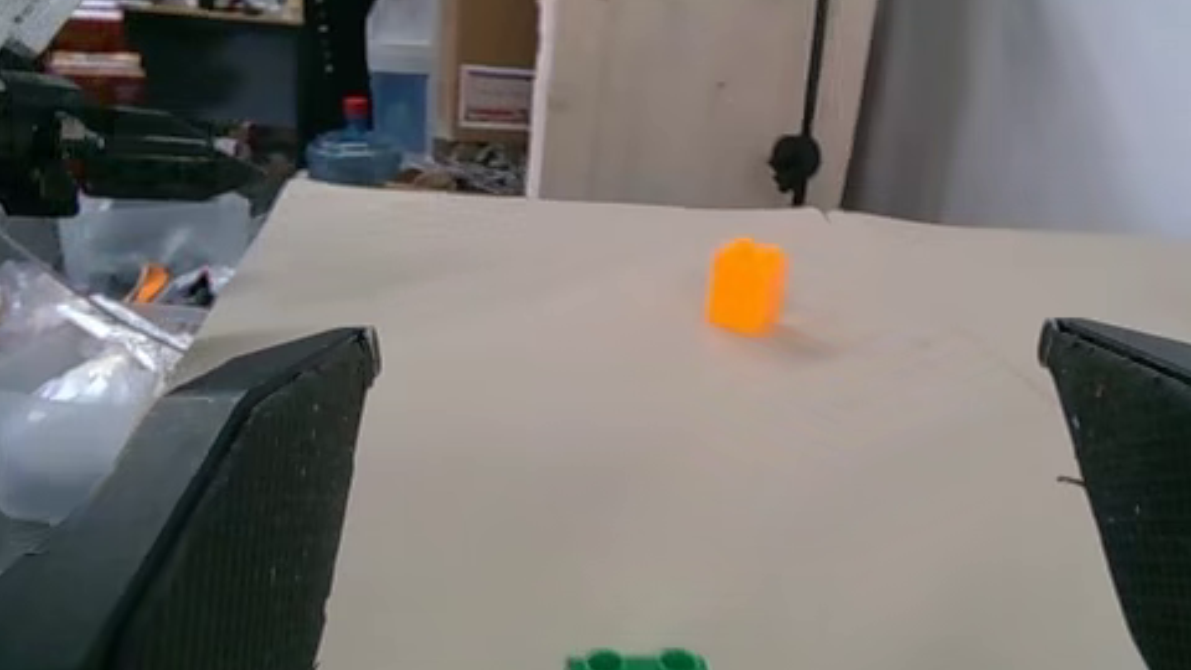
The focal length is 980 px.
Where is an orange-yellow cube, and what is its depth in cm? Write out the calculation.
Pixel: (748, 271)
Endpoints: (741, 331), (752, 242)
Span in pixels = sqrt((752 - 741)^2 + (331 - 242)^2) = 90 px
Actual span ≈ 4.7 cm
Distance = focal length * actual span / span in pixels = 980 * 4.7 / 90 = 51.2 cm
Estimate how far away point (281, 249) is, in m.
0.527
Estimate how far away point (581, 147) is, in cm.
122.2
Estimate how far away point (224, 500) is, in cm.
6.8
